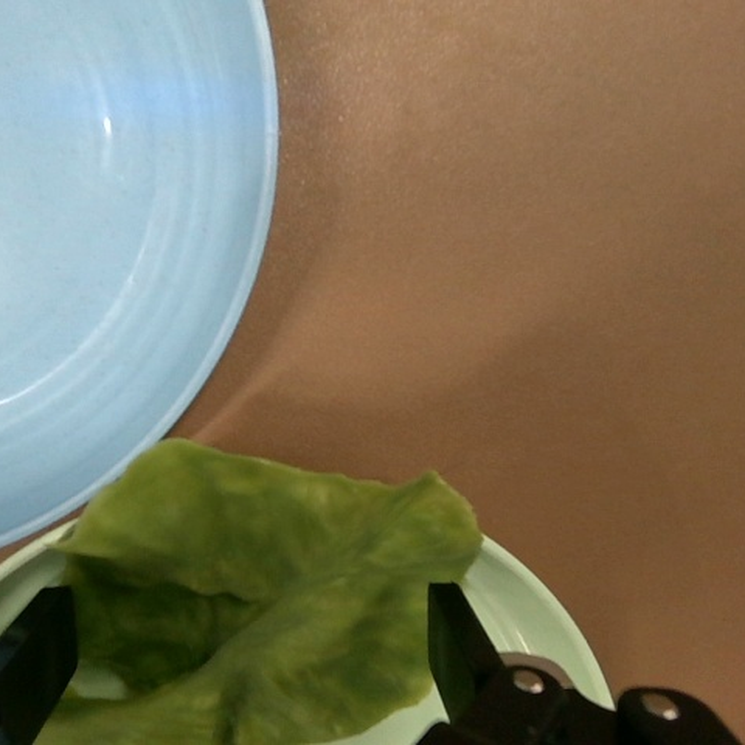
<question>If one sentence says the mint green plate @ column 525, row 620 is not left of centre and another says the mint green plate @ column 525, row 620 is not right of centre, which sentence is wrong, the first or the second?</question>
<answer>the second</answer>
<question>If you cut the picture in two and binned the half without the part of the mint green plate @ column 525, row 620, which half, left or right, did you bin?</question>
<answer>left</answer>
